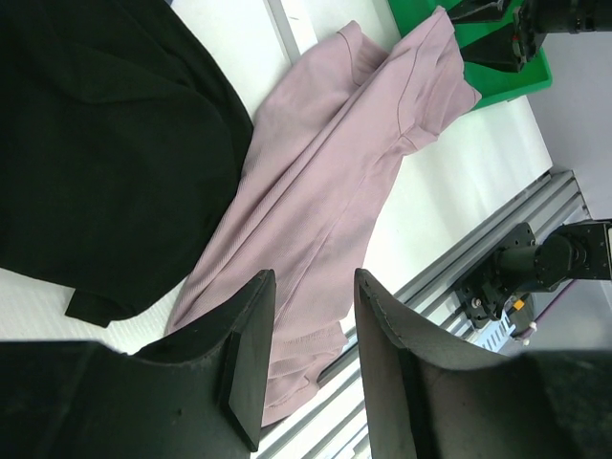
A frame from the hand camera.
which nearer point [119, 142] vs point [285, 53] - Point [119, 142].
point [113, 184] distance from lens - 27 cm.
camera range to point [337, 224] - 38 cm.
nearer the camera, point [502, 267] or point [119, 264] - Point [119, 264].
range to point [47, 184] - 24 cm.
